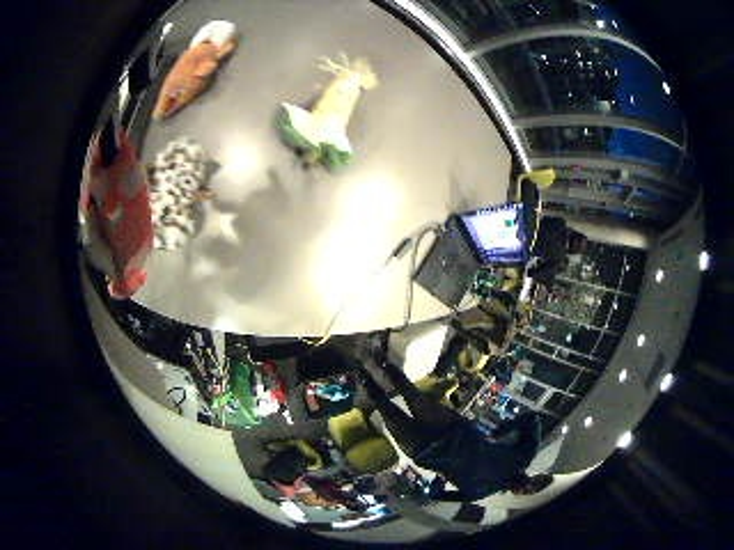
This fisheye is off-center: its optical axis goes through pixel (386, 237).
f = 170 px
- Order the spot at pixel (450, 269) and the spot at pixel (352, 260) by distance to the camera: which is closest?
- The spot at pixel (352, 260)
- quick q: the spot at pixel (501, 189) under 1400 mm from the cam? True or false?
- True
- Please tell me the depth of the spot at pixel (251, 280) as seen from the camera.
- 259 mm
- distance the spot at pixel (450, 269) and the spot at pixel (251, 280)
- 585 mm
- i need the depth for the spot at pixel (260, 317)
- 272 mm
- Which is nearer to the camera, would you say: the spot at pixel (285, 159) or the spot at pixel (356, 173)?
- The spot at pixel (285, 159)
